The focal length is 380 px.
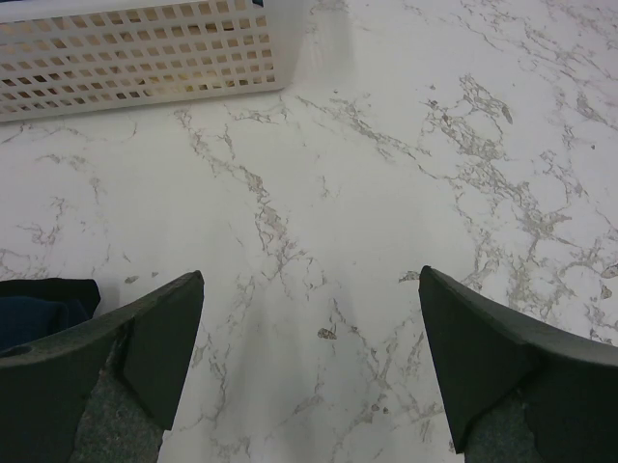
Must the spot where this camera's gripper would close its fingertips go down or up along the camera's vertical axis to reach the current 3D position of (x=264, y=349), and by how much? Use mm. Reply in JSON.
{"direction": "down", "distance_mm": 46}

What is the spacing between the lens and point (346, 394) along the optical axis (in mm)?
197

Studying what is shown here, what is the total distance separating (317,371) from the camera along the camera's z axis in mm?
203

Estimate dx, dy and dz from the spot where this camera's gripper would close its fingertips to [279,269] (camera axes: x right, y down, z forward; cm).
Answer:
(-2.0, 0.4, 8.5)

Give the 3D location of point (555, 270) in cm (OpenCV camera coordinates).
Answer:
(14.6, 2.3, 22.7)

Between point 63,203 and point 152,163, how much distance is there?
66 millimetres

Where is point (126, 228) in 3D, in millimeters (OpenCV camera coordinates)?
(-127, -3, 253)

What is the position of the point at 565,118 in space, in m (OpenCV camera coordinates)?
(0.193, -0.088, 0.288)

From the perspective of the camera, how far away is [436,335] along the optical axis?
0.427 feet

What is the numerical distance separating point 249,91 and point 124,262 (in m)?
0.162

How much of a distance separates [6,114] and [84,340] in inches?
11.88

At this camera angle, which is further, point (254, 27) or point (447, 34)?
point (447, 34)

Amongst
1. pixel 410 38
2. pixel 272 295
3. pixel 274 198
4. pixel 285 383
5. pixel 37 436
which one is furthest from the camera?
pixel 410 38

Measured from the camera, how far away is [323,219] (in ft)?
0.822

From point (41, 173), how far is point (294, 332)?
0.746 ft

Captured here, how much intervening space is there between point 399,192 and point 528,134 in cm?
11.4

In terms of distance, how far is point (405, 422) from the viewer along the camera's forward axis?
0.190 meters

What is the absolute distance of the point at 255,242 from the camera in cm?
24.4

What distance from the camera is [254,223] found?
251 mm

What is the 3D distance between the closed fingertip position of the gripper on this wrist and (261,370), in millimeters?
83

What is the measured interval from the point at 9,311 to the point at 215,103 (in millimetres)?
213

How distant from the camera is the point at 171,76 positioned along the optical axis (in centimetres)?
27.3

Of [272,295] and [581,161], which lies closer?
[272,295]

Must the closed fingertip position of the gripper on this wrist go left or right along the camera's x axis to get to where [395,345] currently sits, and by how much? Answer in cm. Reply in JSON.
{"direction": "right", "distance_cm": 4.6}

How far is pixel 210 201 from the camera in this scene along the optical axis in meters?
0.262

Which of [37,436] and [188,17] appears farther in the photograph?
[188,17]

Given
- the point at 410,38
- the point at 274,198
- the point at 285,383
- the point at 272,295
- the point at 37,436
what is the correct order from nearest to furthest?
the point at 37,436 → the point at 285,383 → the point at 272,295 → the point at 274,198 → the point at 410,38
